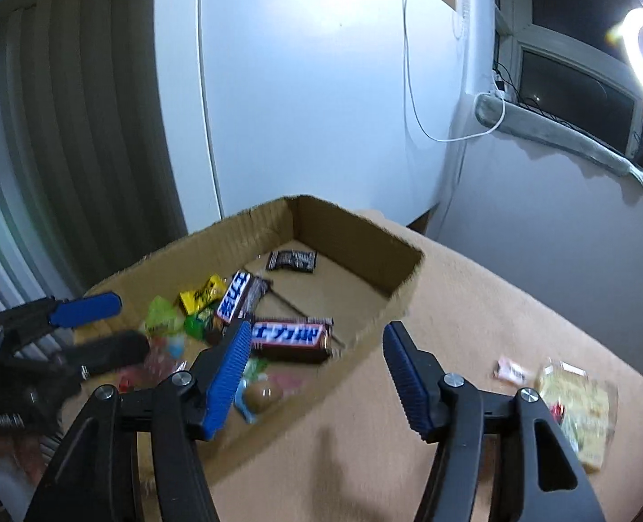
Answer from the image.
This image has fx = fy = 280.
Give me the range from the camera to the surface at 244,480. -> 13.1 cm.
The surface at 383,245 is how far from the camera? -> 24.6 cm.
Is the surface at 394,67 more in the foreground than the surface at 272,354? Yes or no? -> No.
what is distance of the surface at 203,341 to the camera -> 21.2 cm.
Estimate depth: the surface at 232,38. -> 16.8 cm.
Please give distance of the surface at 394,67 from the surface at 244,480. -> 49.7 cm.
